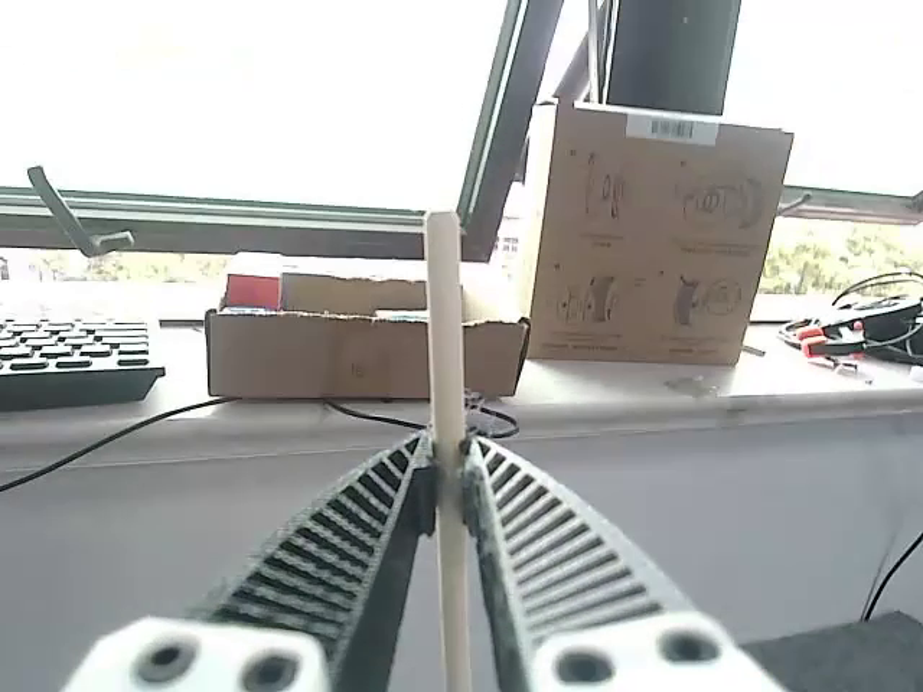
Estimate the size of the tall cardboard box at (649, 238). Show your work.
Actual size ≈ 18.7 cm
Edge pixels: (636, 360), (663, 113)
Size in the image = √((663 - 636)² + (360 - 113)²) = 248 px
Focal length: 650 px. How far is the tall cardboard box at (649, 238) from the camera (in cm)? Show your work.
Depth = focal length × actual size / size in the image = 650 × 18.7 / 248 = 49.0 cm
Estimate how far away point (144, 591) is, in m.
0.399
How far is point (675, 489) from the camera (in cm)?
52.2
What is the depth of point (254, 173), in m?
0.729
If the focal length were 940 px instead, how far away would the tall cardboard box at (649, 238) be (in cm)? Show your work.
Depth = focal length × actual size / size in the image = 940 × 18.7 / 248 = 70.9 cm
